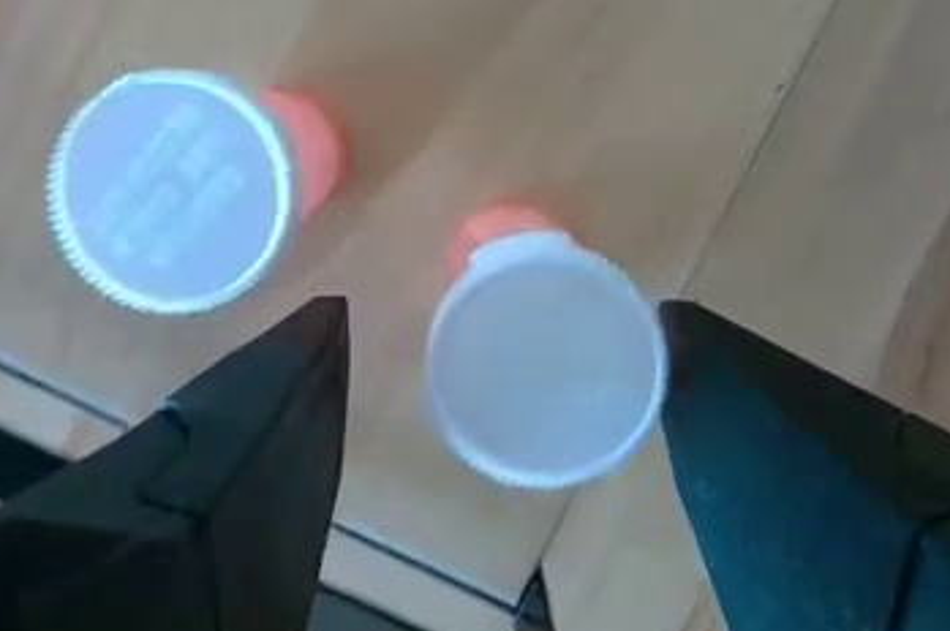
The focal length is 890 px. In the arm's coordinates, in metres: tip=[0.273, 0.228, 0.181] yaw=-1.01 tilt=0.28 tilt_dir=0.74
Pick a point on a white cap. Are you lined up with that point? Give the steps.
White cap: pixel (545, 341)
Going straight down, the gripper lands at: (520, 343)
Error right in the image ≈ 0.003 m
Error up in the image ≈ 0.004 m
Image right, in the arm's axes = (cos(yaw), sin(yaw)) = (cos(-1.01), sin(-1.01)) = (0.532, -0.847)
Image up, in the arm's axes = (-sin(yaw), cos(yaw)) = (0.847, 0.532)
Move = error right × image right + error up × image up = 0.003 × (0.532, -0.847) + 0.004 × (0.847, 0.532) = (0.005, 0.000) m
Target = tip + move = (0.273, 0.228) + (0.005, 0.000) = (0.278, 0.228) m
Distance to move = √(0.005² + 0.000²) = 0.005 m
Lined up (within 0.02 m)? 0.005 < 0.02, so yes
